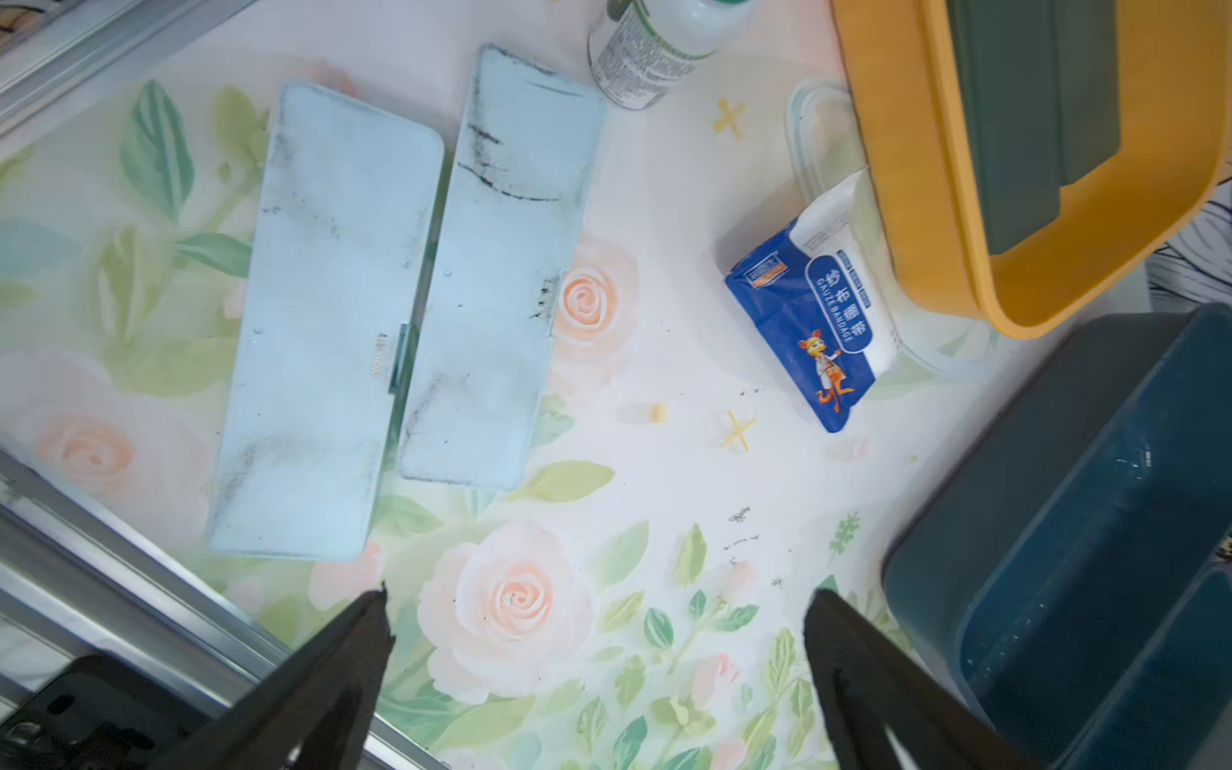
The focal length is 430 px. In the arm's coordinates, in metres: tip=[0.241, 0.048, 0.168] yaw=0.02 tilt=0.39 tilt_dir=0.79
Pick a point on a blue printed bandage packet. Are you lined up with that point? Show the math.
Blue printed bandage packet: pixel (802, 284)
Going straight down, the gripper lands at: (527, 424)
Gap right in the picture ≈ 0.161 m
Gap up in the picture ≈ 0.066 m
Picture right, in the arm's axes = (cos(yaw), sin(yaw)) = (cos(0.02), sin(0.02)) = (1.000, 0.020)
Picture up, in the arm's axes = (-sin(yaw), cos(yaw)) = (-0.020, 1.000)
Move = gap right × picture right + gap up × picture up = 0.161 × (1.000, 0.020) + 0.066 × (-0.020, 1.000) = (0.160, 0.069) m
Target = tip + move = (0.241, 0.048) + (0.160, 0.069) = (0.401, 0.117) m
Length of the move = √(0.160² + 0.069²) = 0.174 m
Lined up (within 0.02 m)? 0.174 ≥ 0.02, so no
